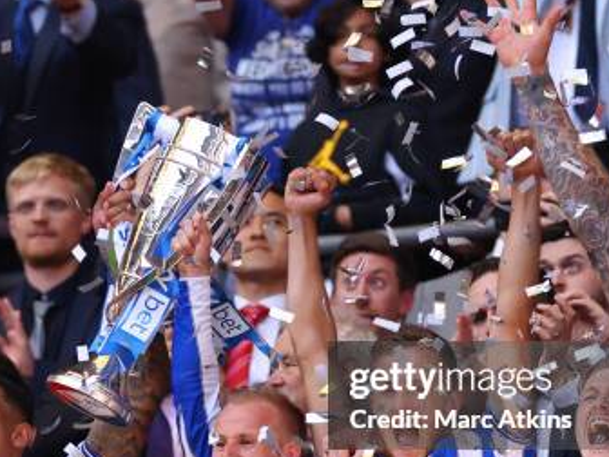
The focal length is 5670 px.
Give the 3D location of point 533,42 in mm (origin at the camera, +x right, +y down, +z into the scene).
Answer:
(701, -568, 17360)

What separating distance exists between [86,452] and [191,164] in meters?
0.98

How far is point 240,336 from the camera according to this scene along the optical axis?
18028 millimetres

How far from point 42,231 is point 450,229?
4.78ft

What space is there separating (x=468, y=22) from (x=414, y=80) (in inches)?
69.8

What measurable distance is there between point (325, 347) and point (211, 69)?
5.55 m

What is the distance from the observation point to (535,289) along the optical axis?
1715cm

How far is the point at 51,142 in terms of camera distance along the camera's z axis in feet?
71.3

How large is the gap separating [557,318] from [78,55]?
16.1ft

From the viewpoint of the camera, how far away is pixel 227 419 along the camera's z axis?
17.2 meters

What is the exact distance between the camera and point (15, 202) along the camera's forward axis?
65.7 feet

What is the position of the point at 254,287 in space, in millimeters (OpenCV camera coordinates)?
(-173, 204, 19655)

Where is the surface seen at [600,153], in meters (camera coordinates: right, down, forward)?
(1.06, -0.27, 20.30)

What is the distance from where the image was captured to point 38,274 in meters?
19.9

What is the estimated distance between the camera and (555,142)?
1703 centimetres

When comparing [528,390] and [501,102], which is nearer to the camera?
[528,390]

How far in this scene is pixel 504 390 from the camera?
55.3ft

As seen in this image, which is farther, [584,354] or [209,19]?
[209,19]

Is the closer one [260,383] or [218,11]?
[260,383]

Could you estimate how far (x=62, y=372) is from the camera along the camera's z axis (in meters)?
17.3

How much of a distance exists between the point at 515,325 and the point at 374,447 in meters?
0.61
